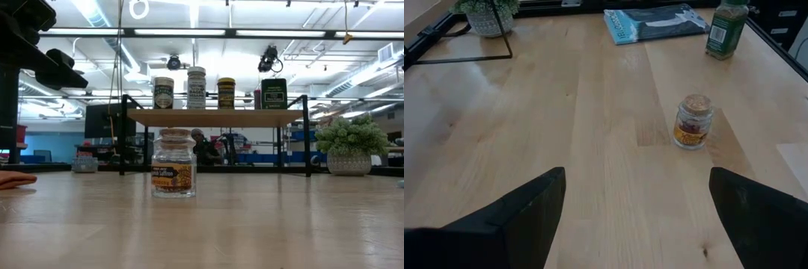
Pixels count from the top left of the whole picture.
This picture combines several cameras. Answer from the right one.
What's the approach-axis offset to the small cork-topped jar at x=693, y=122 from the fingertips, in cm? About 16.3cm.
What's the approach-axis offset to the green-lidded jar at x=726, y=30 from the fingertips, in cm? About 35.4cm.
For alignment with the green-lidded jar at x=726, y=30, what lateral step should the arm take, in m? 0.176m right.
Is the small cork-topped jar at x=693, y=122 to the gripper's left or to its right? Right.
